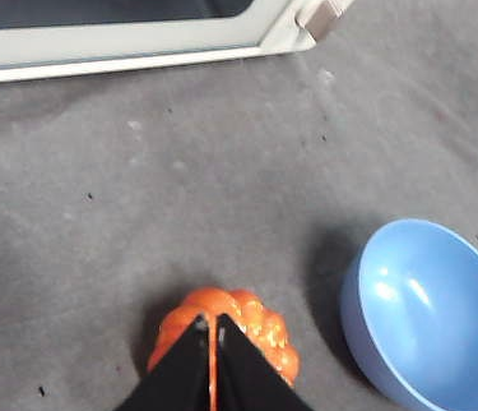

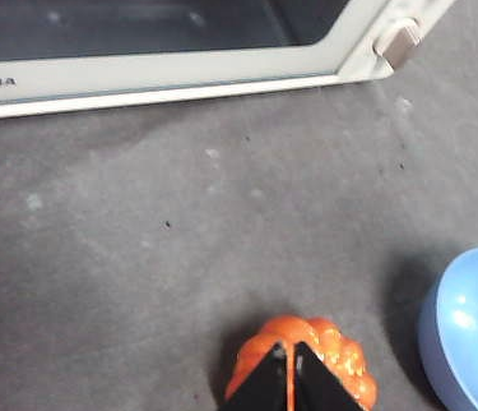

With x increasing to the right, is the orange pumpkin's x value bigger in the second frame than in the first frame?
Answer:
yes
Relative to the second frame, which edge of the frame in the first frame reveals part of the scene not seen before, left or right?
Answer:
right
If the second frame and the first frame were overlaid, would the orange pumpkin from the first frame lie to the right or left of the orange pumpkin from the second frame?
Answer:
left
